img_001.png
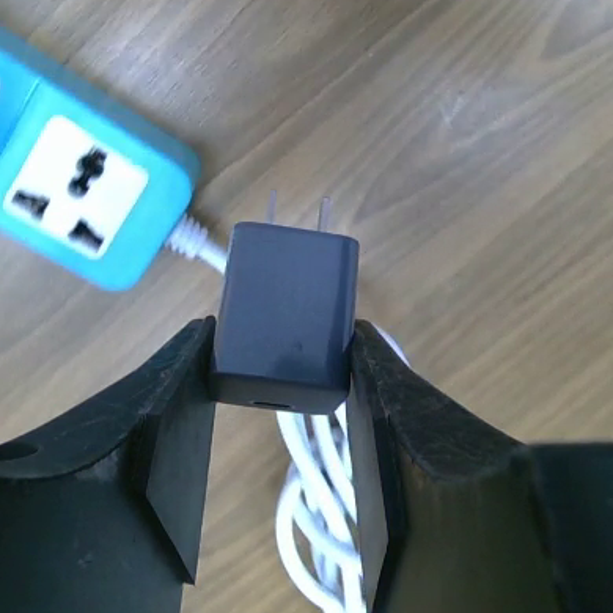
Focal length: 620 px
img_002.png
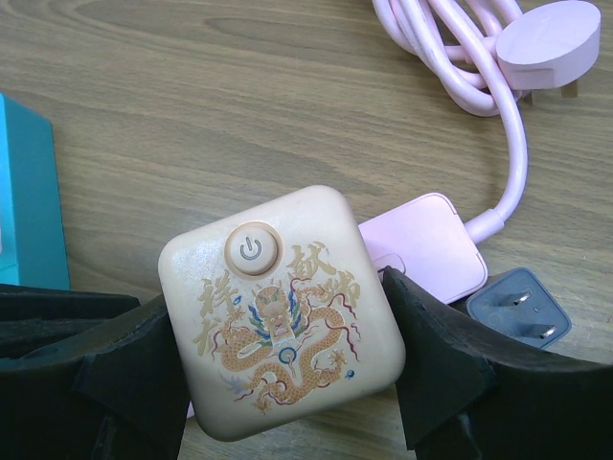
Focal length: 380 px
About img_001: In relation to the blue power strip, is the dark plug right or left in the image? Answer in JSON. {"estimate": "right"}
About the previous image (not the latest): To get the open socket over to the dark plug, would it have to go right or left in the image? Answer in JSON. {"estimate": "right"}
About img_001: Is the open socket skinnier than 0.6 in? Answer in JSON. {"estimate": false}
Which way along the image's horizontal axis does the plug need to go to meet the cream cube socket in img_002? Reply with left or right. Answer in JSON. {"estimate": "left"}
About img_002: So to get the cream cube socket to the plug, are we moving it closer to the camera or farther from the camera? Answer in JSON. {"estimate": "farther"}
